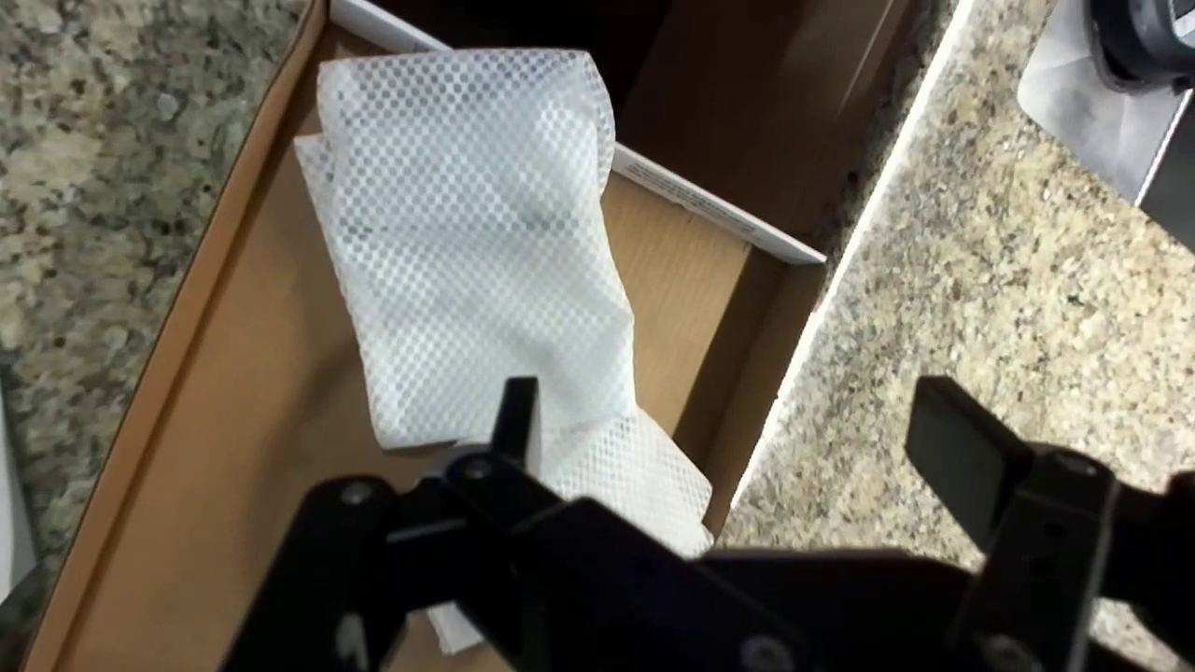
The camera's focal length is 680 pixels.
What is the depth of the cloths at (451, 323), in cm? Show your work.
Actual span ≈ 14.1 cm
Endpoints: (360, 347), (620, 279)
Span in the image = √((620 − 360)² + (347 − 279)²) = 269 px
Distance from the camera = focal length × actual span ÷ span in the image = 680 × 14.1 ÷ 269 = 35.6 cm
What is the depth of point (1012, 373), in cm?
56.4
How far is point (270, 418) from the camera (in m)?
0.373
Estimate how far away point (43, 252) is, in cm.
33.0
